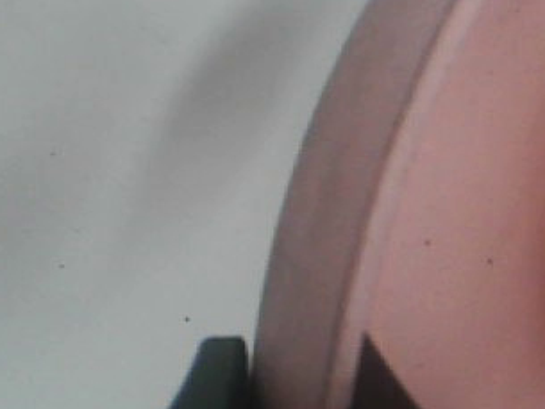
> Is point <195, 386> at a shallower depth than point <463, 116>?
yes
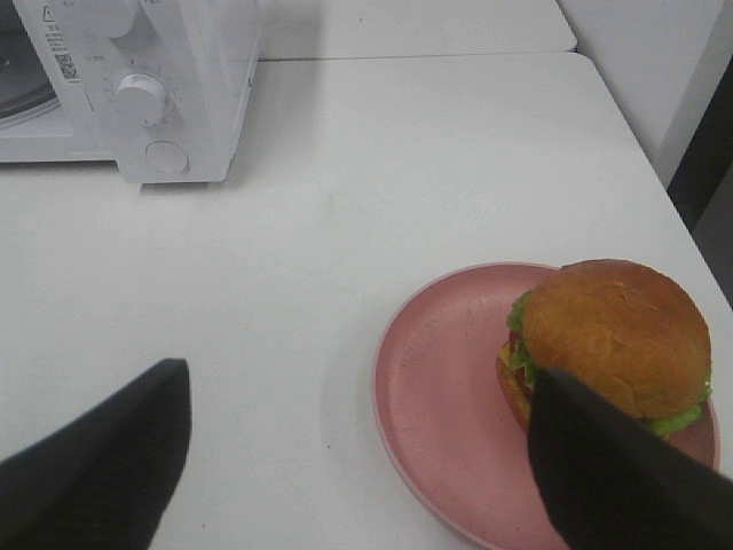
> Is point <111, 323> at a shallower depth than point <354, 179>?
yes
